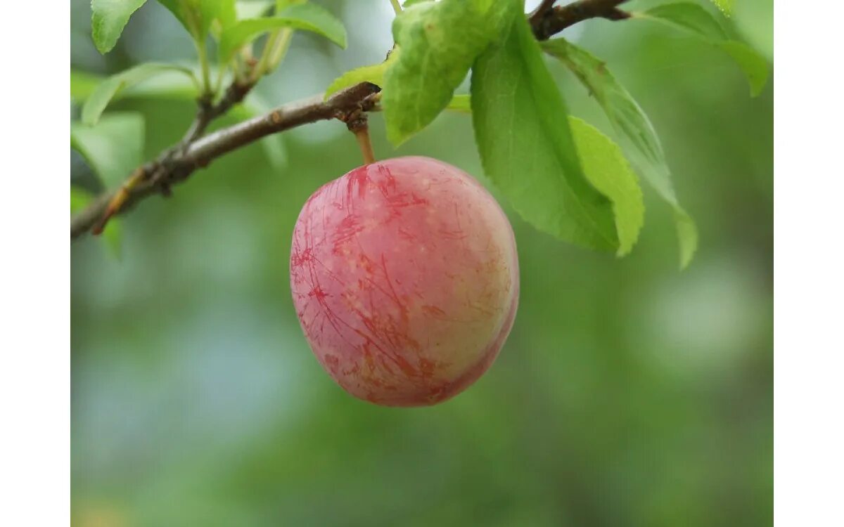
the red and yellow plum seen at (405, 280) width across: 46 millimetres.
